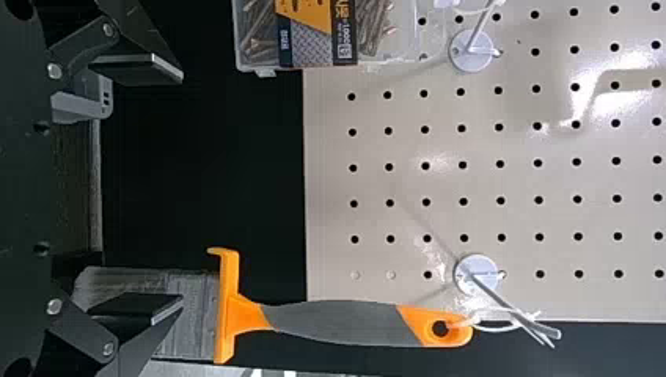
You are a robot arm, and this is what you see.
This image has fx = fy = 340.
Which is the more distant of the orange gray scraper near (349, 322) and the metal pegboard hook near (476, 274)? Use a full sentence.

Of the orange gray scraper near (349, 322) and the metal pegboard hook near (476, 274), the one sitting further away is the metal pegboard hook.

